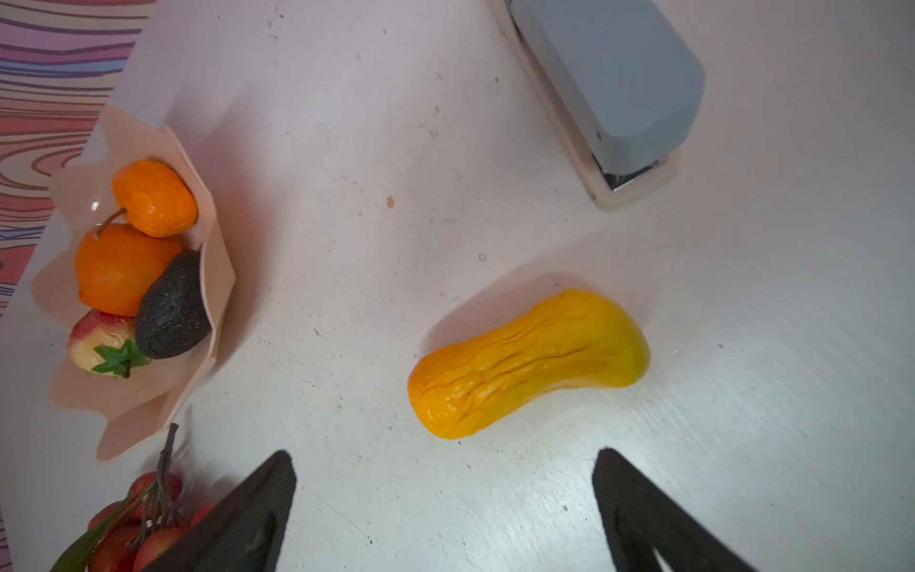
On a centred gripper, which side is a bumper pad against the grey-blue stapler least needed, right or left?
left
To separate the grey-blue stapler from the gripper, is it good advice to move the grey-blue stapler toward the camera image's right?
yes
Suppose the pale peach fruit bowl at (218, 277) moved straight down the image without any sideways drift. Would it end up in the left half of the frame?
yes
